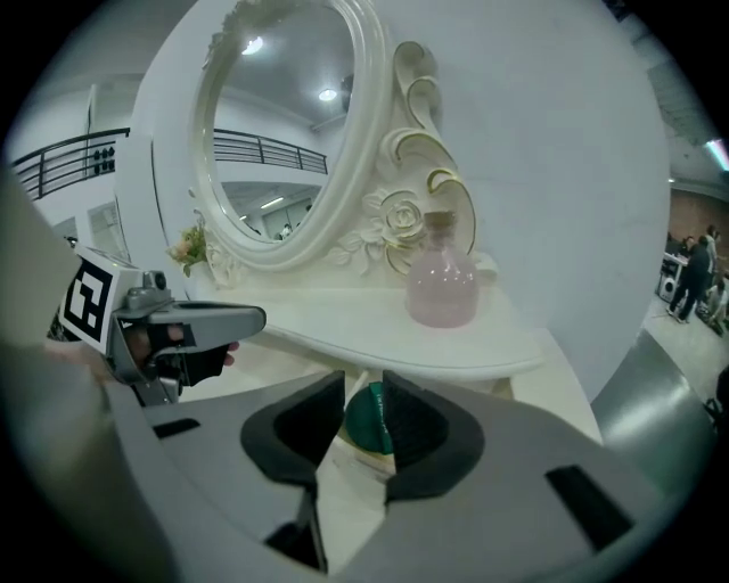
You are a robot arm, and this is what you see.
Need the camera-distance difference: the point at [330, 290] minus the point at [379, 175]. (in centimetres) 10.2 centimeters
For this image, determine the depth of the pink bottle at pixel [443, 285]. (in centimetres) 14.4 centimeters
Work out how far the point at [317, 290] is from the camera's viewpoint. (in centimetres) 29.9 centimeters
What's the distance between the pink bottle at pixel [443, 285] and the point at [330, 290] (centimetres)? 19.1 centimeters
Q: distance between the point at [317, 290] and the point at [245, 148] (centimetres)? 479.4 centimeters
Determine whether the point at [286, 174] is positioned at a distance of less than 200 centimeters from the camera. no
Calculate the distance from the point at [379, 175] to the point at [286, 174]. (in centimetres) 525.4 centimeters
